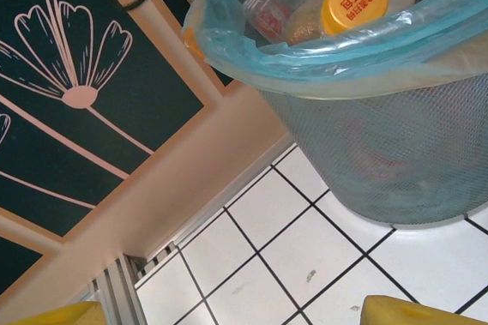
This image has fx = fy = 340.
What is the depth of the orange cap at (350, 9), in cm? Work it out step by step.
Physical size ≈ 3.1 cm
Edge pixels: (321, 9), (387, 9)
Apparent size = 387 − 321 = 66 px
Depth = focal length × physical size ÷ apparent size = 340 × 3.1 ÷ 66 = 16.0 cm
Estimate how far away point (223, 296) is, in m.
0.463
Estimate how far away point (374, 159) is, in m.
0.277
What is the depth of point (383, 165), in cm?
28.1
